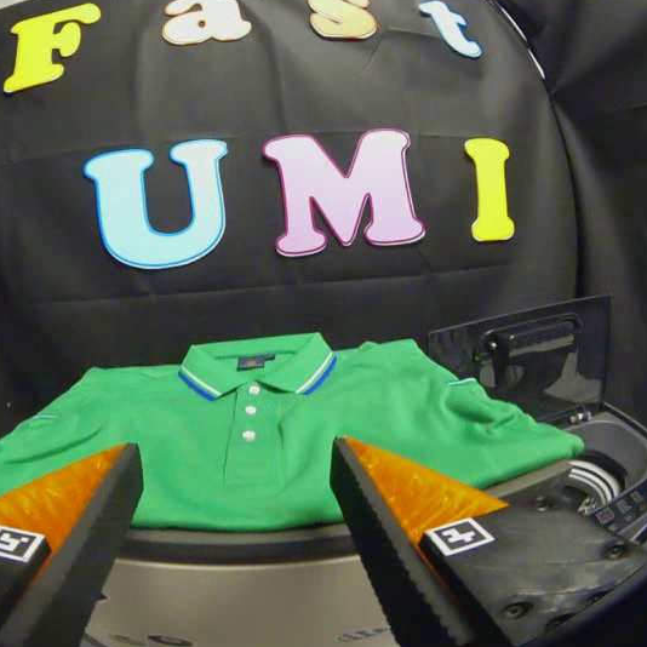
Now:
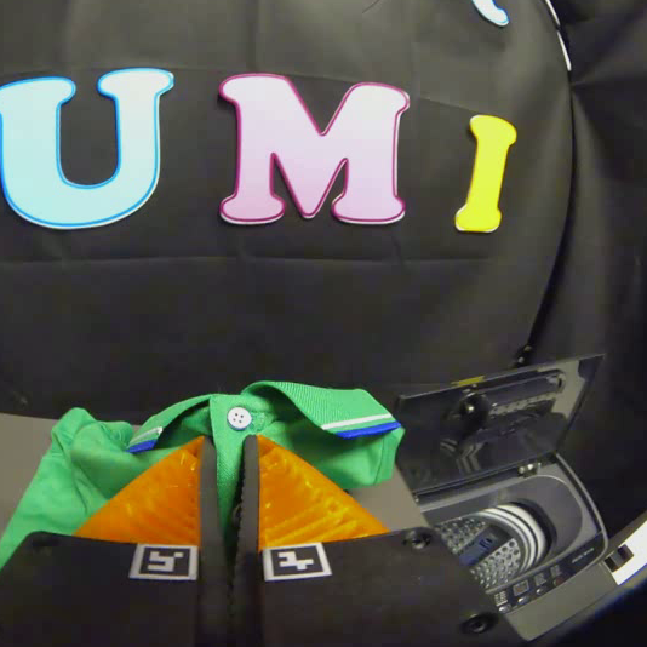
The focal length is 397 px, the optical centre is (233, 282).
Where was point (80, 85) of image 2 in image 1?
[156, 155]
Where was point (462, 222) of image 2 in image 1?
[478, 233]
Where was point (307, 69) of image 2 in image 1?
[325, 126]
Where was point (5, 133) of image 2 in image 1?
[101, 195]
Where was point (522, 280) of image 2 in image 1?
[547, 278]
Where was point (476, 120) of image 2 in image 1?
[470, 144]
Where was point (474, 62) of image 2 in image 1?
[458, 95]
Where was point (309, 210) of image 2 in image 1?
[346, 239]
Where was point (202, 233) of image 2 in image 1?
[264, 266]
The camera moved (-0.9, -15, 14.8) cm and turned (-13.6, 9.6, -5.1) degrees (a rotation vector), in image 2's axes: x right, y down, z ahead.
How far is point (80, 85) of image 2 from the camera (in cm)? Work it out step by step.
Same point in image 1: (156, 155)
Lens distortion: too large to triangulate
Depth ≈ 56.2 cm
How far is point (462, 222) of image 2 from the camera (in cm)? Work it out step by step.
Same point in image 1: (478, 233)
Lens distortion: too large to triangulate
Depth ≈ 74.2 cm
